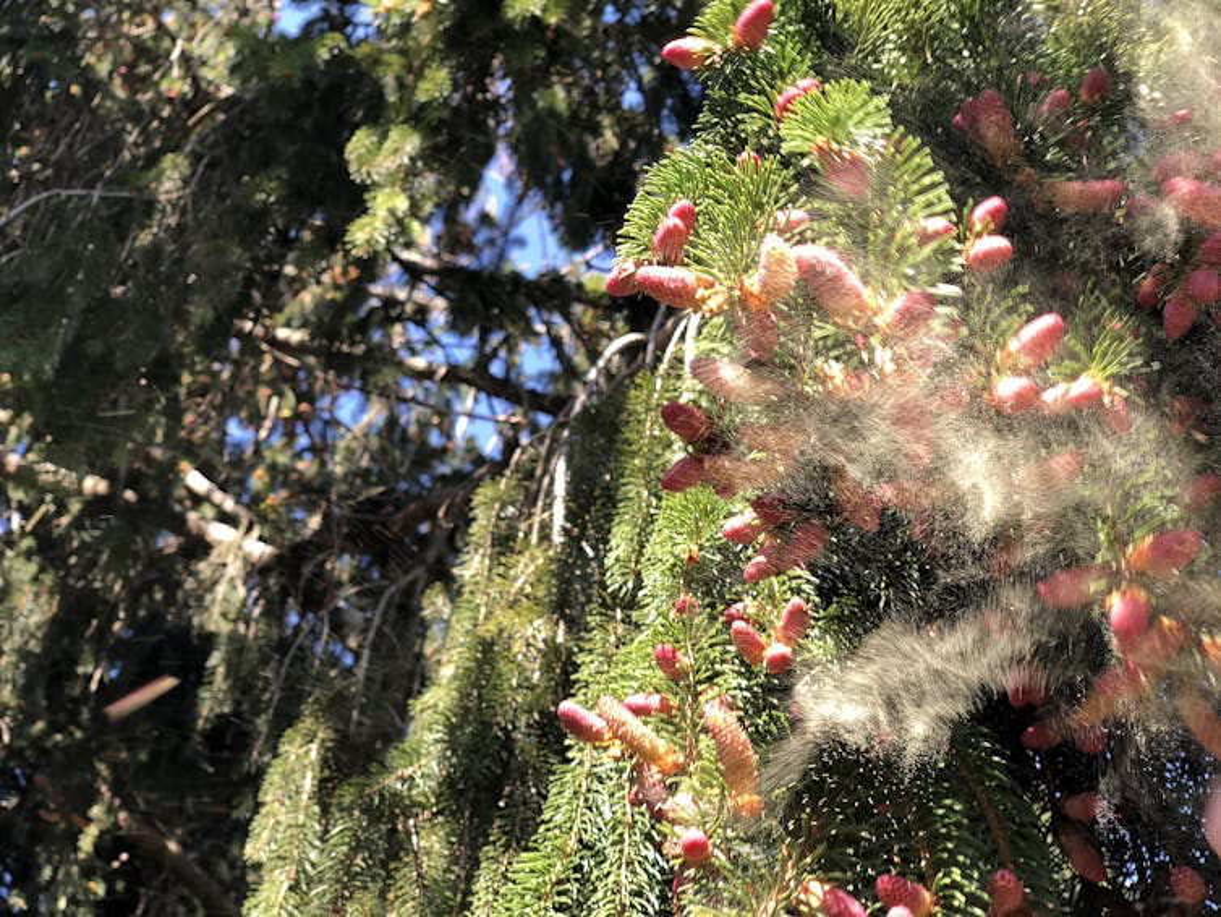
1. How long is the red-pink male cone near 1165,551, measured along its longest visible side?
Around 2.1 centimetres
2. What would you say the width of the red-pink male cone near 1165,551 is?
Around 1.1 centimetres
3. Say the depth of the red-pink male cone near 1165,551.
Around 52.6 centimetres
